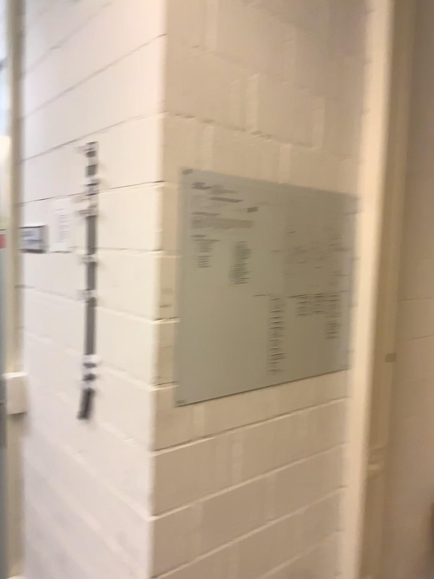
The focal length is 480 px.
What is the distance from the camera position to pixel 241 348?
116cm

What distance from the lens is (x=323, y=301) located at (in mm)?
1343

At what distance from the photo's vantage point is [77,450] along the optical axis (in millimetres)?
1528

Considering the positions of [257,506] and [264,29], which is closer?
[264,29]

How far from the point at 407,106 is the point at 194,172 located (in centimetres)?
78

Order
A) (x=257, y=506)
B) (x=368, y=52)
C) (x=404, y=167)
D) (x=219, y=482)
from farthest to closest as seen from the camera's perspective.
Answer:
(x=404, y=167) → (x=368, y=52) → (x=257, y=506) → (x=219, y=482)

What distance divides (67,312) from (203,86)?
0.85 m

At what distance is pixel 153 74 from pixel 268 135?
0.31 metres

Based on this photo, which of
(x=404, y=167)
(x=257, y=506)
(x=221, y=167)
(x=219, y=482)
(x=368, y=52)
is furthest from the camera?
(x=404, y=167)

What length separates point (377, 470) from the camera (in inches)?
60.0

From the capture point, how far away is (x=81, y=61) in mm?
1417

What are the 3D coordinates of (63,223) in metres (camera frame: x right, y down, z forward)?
(-0.50, -0.19, 1.56)

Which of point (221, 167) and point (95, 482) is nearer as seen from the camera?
point (221, 167)

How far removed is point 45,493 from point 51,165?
1194 millimetres

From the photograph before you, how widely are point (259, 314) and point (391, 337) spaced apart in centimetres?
53

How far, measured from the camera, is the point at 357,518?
1535 mm

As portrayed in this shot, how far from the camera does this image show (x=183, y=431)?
43.0 inches

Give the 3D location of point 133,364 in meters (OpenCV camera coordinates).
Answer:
(-0.21, 0.20, 1.20)

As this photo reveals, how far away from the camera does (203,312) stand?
3.63ft

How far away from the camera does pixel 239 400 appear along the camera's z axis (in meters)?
1.18

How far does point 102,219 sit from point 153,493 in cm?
66

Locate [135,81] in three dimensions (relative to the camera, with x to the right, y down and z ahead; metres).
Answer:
(-0.19, -0.49, 1.16)

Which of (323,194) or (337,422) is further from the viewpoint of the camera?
(337,422)
